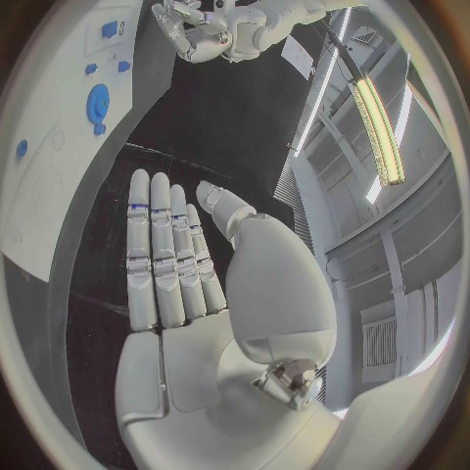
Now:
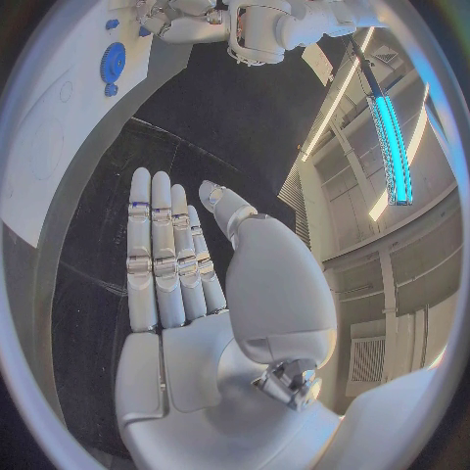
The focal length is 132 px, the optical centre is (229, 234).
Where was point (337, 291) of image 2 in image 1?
[343, 279]
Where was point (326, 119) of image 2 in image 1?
[314, 111]
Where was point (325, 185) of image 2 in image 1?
[320, 176]
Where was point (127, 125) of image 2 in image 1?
[121, 152]
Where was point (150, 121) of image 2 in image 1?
[142, 144]
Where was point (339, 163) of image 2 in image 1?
[332, 152]
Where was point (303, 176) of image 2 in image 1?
[297, 172]
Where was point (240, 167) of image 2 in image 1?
[233, 175]
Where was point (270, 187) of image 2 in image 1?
[265, 188]
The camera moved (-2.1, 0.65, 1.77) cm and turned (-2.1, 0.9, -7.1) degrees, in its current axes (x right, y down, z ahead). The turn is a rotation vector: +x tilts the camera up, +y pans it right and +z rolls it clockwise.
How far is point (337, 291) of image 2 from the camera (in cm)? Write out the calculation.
Match in image 1: (343, 279)
Lens distortion: too large to triangulate
Estimated depth ≈ 164.2 cm
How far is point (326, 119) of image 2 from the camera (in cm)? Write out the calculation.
Match in image 1: (314, 111)
Lens distortion: too large to triangulate
Estimated depth ≈ 148.6 cm
